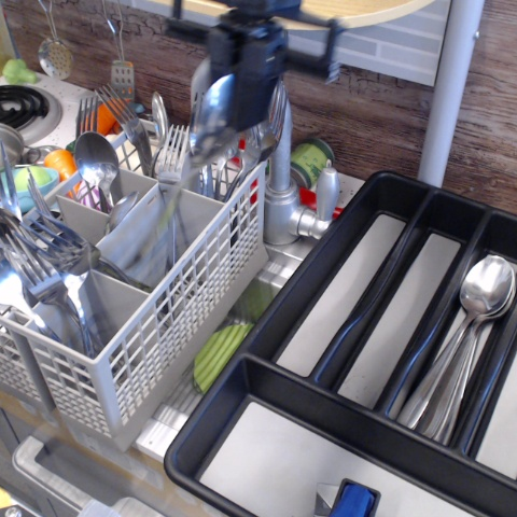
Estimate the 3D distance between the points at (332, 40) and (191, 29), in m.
0.081
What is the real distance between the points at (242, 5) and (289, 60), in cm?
3.6
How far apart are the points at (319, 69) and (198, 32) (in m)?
0.072
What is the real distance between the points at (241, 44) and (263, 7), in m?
0.026
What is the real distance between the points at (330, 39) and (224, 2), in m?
0.058
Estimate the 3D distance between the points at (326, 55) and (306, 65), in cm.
1.2
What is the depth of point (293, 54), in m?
0.339
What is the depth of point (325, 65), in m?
0.334
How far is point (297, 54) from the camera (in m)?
0.338
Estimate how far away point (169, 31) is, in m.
0.363
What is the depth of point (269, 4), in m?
0.329
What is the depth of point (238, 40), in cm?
34.8
